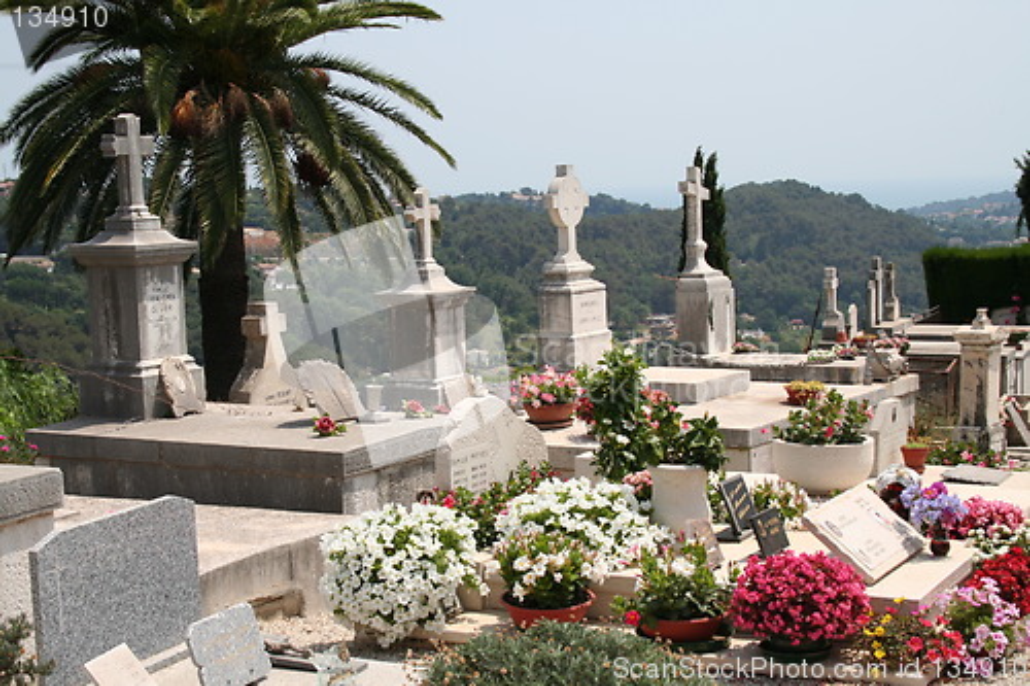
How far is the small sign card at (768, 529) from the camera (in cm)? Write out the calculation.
Endpoints: (765, 509), (776, 554)
Actual size ≈ 27.1 cm
Size in pixels = √((776 − 765)² + (554 − 509)²) = 46 px
Focal length ≈ 1290 px
Depth = focal length × actual size / size in pixels = 1290 × 27.1 / 46 = 760.0 cm
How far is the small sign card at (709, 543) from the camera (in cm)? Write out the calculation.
Endpoints: (685, 522), (723, 563)
Actual size ≈ 32.7 cm
Size in pixels = √((723 − 685)² + (563 − 522)²) = 56 px
Depth = focal length × actual size / size in pixels = 1290 × 32.7 / 56 = 753.3 cm
